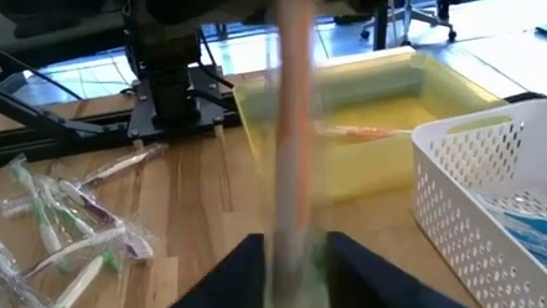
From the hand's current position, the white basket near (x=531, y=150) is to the right.
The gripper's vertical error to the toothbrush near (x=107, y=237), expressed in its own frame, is 12.4 centimetres down.
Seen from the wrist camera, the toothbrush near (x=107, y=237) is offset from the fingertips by 15.2 centimetres to the left.
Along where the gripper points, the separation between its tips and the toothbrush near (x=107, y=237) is 22.5 centimetres.
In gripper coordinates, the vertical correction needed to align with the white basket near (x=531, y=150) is 4.9 centimetres down.
